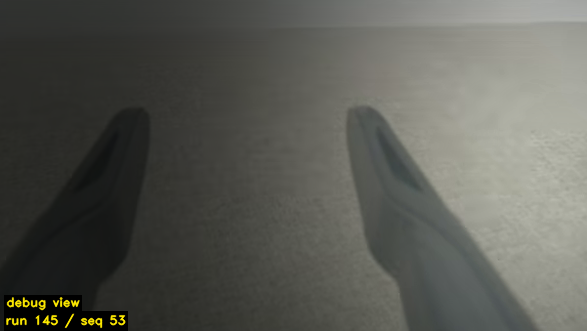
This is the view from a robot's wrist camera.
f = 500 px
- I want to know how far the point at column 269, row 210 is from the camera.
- 238 mm
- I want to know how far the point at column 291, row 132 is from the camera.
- 287 mm
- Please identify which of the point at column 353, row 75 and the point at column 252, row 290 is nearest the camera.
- the point at column 252, row 290
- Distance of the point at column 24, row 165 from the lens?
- 234 mm
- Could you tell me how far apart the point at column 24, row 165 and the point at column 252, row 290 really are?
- 124 mm
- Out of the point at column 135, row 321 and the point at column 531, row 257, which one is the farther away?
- the point at column 531, row 257
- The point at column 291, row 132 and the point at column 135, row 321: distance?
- 135 mm
